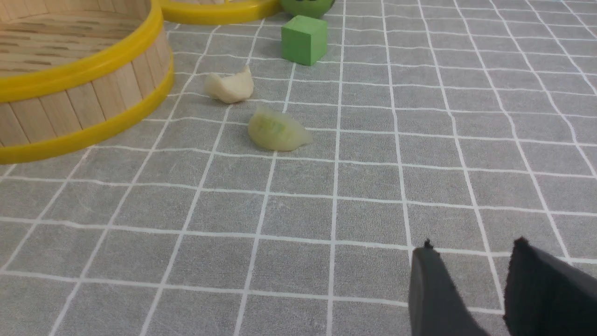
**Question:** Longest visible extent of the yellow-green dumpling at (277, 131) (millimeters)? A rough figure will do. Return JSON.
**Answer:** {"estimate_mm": 54}

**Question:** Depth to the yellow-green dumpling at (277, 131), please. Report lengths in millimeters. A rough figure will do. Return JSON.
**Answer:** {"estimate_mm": 332}

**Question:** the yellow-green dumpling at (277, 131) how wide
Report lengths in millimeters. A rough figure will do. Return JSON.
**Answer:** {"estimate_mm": 32}

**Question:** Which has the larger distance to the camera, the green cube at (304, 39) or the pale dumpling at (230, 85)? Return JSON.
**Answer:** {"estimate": "green cube"}

